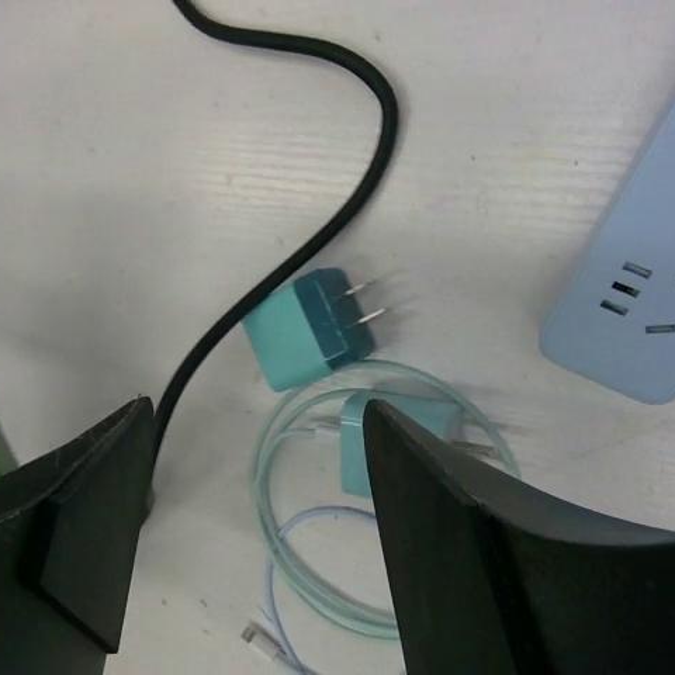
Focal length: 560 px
<question>From the camera's view, which way, left or right, would the socket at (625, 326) need to slide to meet the gripper?</question>
<answer>left</answer>
<question>Which way would a fan aimed from the plug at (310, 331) at the socket push the air, right or left as seen by the camera?</question>
<answer>right</answer>
